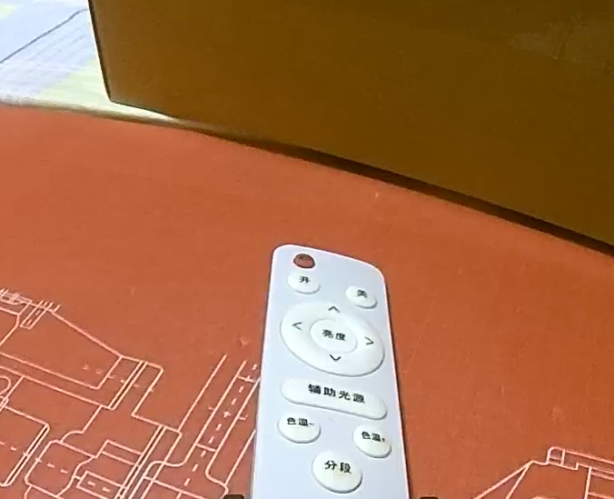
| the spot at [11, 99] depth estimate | 0.367 metres. |
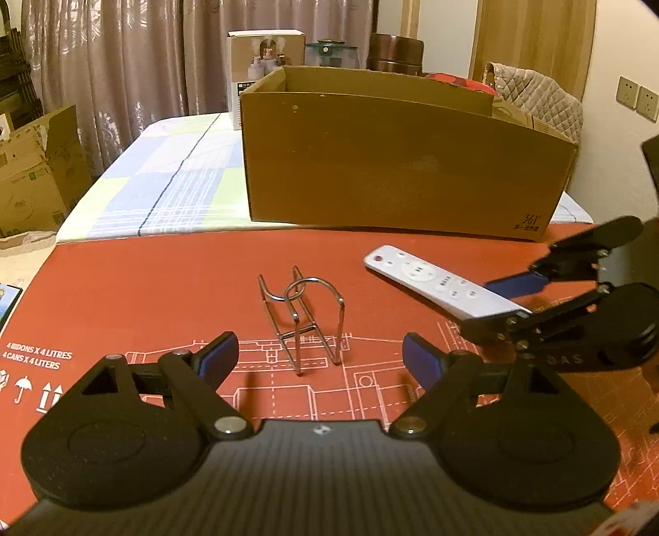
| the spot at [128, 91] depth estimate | 1.115 metres. |
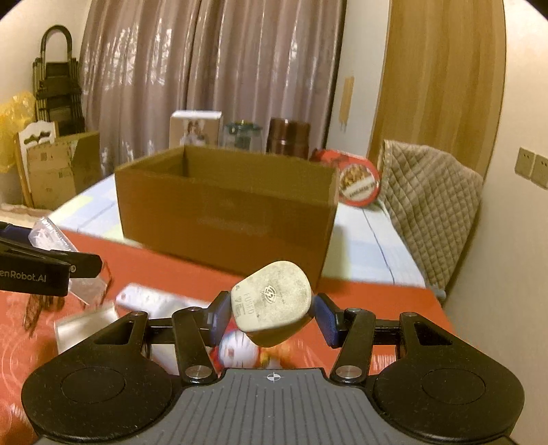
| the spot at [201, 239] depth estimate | 0.346 metres. |
